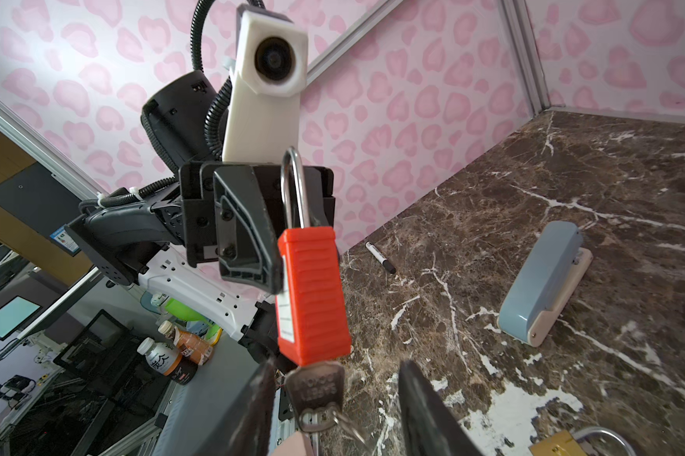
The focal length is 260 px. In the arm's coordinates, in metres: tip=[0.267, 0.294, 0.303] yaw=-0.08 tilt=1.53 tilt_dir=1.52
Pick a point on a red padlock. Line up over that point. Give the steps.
Red padlock: at (310, 292)
Going straight down, the gripper lands at: (331, 376)
Error right in the image ~ 0.009 m, ignoring height (the point only appears left of the landing spot because of the viewpoint)
Error up in the image ~ 0.014 m
Image right, in the arm's axes = (cos(yaw), sin(yaw)) = (cos(-0.08), sin(-0.08)) = (0.997, -0.080)
Image up, in the arm's axes = (-sin(yaw), cos(yaw)) = (0.080, 0.997)
Move = error right * image right + error up * image up = 0.009 * (0.997, -0.080) + 0.014 * (0.080, 0.997) = (0.010, 0.013) m
Target = tip + move = (0.267, 0.294) + (0.010, 0.013) = (0.277, 0.307) m
Distance to move = sqrt(0.010**2 + 0.013**2) = 0.016 m
Lined up before the move (within 0.02 m)? 0.016 < 0.02, so yes
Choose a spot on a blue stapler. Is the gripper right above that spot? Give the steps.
Blue stapler: at (544, 283)
Going straight down, the gripper lands at: (331, 376)
Error right in the image ~ 0.136 m
Error up in the image ~ 0.176 m
Image right, in the arm's axes = (cos(yaw), sin(yaw)) = (cos(-0.08), sin(-0.08)) = (0.997, -0.080)
Image up, in the arm's axes = (-sin(yaw), cos(yaw)) = (0.080, 0.997)
Move = error right * image right + error up * image up = 0.136 * (0.997, -0.080) + 0.176 * (0.080, 0.997) = (0.150, 0.165) m
Target = tip + move = (0.267, 0.294) + (0.150, 0.165) = (0.417, 0.459) m
Distance to move = sqrt(0.150**2 + 0.165**2) = 0.223 m
Lined up (within 0.02 m)? 0.223 >= 0.02, so no
